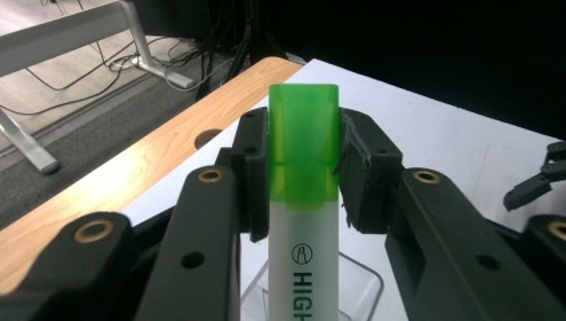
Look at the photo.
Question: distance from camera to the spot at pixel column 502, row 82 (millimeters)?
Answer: Estimated at 839 mm.

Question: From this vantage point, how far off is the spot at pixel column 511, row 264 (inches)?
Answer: It's 2.0 in away.

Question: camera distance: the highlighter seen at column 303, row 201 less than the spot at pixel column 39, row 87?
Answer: yes

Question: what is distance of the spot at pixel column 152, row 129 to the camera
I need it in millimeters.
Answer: I'd estimate 1356 mm.

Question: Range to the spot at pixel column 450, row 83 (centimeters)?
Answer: The depth is 92.1 cm.

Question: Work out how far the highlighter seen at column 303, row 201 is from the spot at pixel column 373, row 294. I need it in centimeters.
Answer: Looks like 12.0 cm.

